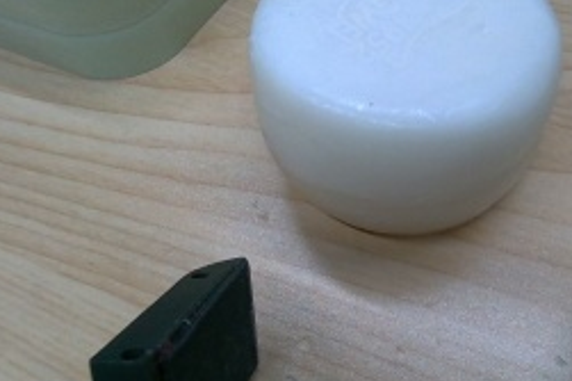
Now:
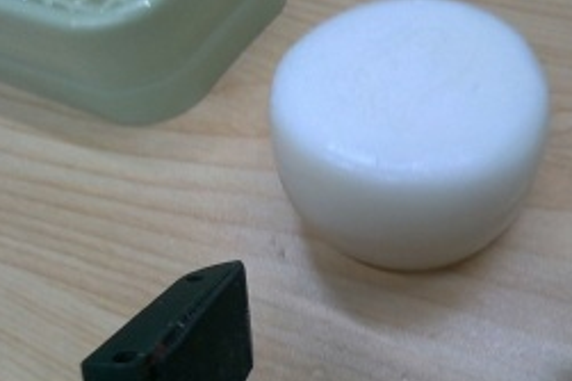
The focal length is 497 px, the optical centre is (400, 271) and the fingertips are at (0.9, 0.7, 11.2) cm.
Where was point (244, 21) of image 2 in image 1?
out of view
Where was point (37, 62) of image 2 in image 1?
out of view
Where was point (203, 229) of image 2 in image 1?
[178, 190]
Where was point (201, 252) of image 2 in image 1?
[175, 214]
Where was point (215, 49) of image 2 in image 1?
out of view
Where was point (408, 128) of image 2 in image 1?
[405, 70]
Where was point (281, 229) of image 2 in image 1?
[264, 190]
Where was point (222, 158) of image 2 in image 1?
[199, 115]
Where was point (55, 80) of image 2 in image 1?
[13, 28]
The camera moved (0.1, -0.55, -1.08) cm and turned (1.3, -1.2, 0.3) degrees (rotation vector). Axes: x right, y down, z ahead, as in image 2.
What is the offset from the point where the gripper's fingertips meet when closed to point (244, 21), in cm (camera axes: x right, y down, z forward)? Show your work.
Same point in image 1: out of view, so can't triangulate
Depth ≈ 16.4 cm
Right of the camera = (x − centre x) × depth ÷ focal length = (244 − 400) × 16.4 ÷ 497 = -5.1 cm
Down from the camera = (y − centre y) × depth ÷ focal length = (21 − 271) × 16.4 ÷ 497 = -8.2 cm
Offset = (right, down, depth) − fingertips = (-5.1, -8.2, 16.4) − (0.9, 0.7, 11.2) = (-6.0, -8.9, 5.2) cm
Would closing now pinch that exact spot? no
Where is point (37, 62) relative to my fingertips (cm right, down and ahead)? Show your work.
Same point in image 1: out of view, so can't triangulate
Depth ≈ 14.6 cm
Right of the camera = (x − centre x) × depth ÷ focal length = (37 − 400) × 14.6 ÷ 497 = -10.7 cm
Down from the camera = (y − centre y) × depth ÷ focal length = (62 − 271) × 14.6 ÷ 497 = -6.1 cm
Offset = (right, down, depth) − fingertips = (-10.7, -6.1, 14.6) − (0.9, 0.7, 11.2) = (-11.6, -6.8, 3.4) cm
Would closing now pinch that exact spot? no
